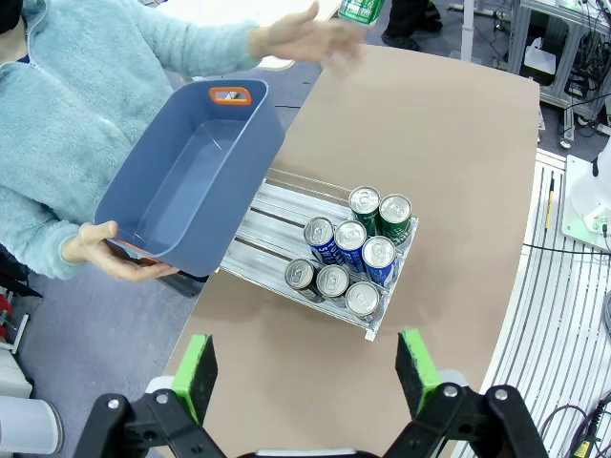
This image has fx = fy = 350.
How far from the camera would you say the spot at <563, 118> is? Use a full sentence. The camera sees the spot at <563, 118> at a depth of 153.4 cm.
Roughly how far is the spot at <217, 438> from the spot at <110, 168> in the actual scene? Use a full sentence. The straight-line distance between the spot at <217, 438> and the spot at <110, 168> is 56.8 cm.
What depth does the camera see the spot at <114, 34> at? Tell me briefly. The depth of the spot at <114, 34> is 49.7 cm.
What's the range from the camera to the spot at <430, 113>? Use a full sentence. The distance from the camera to the spot at <430, 113> is 75.4 cm.
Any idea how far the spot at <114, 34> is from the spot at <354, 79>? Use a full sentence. The distance from the spot at <114, 34> to the spot at <354, 79> is 60.8 cm.
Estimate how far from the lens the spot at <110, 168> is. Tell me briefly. The depth of the spot at <110, 168> is 56.5 cm.
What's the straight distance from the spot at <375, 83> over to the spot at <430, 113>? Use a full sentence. The spot at <375, 83> and the spot at <430, 113> sit about 17.3 cm from each other.
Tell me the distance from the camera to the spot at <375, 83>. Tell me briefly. The spot at <375, 83> sits 83.1 cm from the camera.
